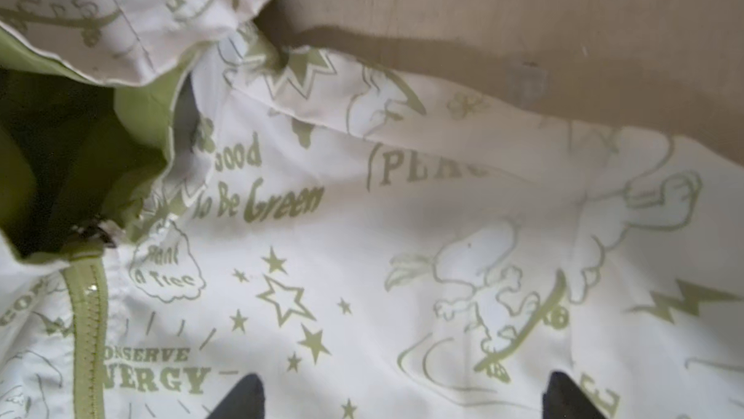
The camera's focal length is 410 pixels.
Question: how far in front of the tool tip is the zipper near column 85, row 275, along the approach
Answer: Roughly 8.2 cm.

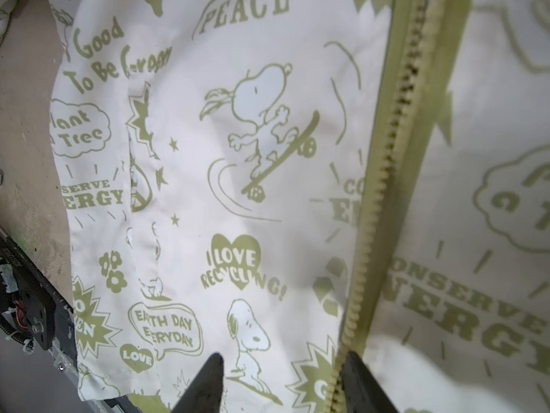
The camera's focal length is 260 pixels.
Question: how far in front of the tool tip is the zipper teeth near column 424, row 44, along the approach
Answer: Roughly 3.4 cm.

